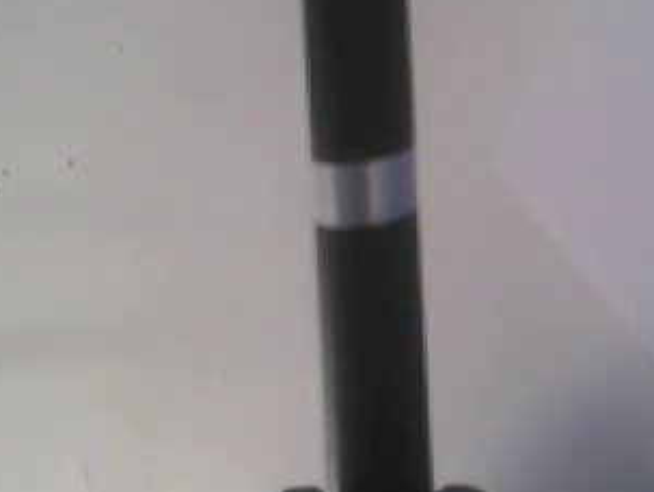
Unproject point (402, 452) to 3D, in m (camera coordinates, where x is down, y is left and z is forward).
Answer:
(0.018, -0.007, 0.093)

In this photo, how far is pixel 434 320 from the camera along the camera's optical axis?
215mm

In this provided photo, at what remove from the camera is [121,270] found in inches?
15.37

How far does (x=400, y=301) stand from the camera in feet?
0.300

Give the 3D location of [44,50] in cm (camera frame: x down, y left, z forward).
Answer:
(-8.5, 12.3, 47.4)

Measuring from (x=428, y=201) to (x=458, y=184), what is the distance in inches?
0.43

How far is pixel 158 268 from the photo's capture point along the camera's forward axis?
1.170 ft

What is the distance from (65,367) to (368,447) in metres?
0.388

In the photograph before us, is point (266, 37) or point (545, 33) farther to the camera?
point (266, 37)

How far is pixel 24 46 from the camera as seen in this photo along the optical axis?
505 millimetres

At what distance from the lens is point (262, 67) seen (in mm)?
284

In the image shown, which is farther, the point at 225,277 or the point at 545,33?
the point at 225,277

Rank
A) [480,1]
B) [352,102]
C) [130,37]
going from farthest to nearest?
[130,37] → [480,1] → [352,102]

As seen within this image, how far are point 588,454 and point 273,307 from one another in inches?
4.80

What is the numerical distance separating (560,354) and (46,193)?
345mm

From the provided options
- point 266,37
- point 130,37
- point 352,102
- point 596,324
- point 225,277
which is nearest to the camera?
point 352,102

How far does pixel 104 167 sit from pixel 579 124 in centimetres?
26.0

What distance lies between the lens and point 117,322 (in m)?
0.397

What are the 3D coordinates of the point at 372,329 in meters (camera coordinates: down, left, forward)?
(0.007, -0.004, 0.091)

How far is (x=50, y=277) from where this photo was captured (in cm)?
47.9

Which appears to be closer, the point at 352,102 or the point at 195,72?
the point at 352,102

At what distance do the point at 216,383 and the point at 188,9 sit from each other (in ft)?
0.372

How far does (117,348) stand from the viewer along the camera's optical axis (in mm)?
398
